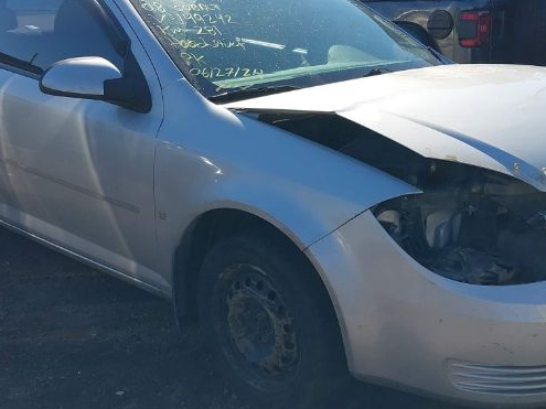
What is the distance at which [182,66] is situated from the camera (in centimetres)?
329

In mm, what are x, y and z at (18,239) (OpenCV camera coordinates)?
(-1702, 237, 5303)

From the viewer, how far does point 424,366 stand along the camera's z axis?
261cm

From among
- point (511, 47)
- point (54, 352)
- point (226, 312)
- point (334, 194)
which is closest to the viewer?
point (334, 194)

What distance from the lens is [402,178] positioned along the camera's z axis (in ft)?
9.46

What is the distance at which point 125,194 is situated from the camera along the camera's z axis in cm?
341

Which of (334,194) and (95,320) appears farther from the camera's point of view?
(95,320)

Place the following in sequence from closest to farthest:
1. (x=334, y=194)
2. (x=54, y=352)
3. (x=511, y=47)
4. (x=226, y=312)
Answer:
(x=334, y=194), (x=226, y=312), (x=54, y=352), (x=511, y=47)

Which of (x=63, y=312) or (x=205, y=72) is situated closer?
(x=205, y=72)

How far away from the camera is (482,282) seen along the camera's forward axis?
2.61 m

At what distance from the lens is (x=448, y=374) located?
8.47 ft

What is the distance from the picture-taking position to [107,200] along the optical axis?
3.52 m

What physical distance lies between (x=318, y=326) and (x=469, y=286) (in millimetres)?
563

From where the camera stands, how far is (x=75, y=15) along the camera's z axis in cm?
375

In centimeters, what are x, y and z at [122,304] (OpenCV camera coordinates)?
(-81, 54, 425)

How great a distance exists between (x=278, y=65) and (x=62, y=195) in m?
1.21

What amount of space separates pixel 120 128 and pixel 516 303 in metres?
1.80

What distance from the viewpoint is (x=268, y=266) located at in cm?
288

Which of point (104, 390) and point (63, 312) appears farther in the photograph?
point (63, 312)

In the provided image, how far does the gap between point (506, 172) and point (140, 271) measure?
1.72 meters

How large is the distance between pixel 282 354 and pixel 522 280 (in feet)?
3.09

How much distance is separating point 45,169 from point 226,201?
127cm

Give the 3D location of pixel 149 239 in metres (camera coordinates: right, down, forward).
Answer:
(-0.53, 0.15, 3.38)
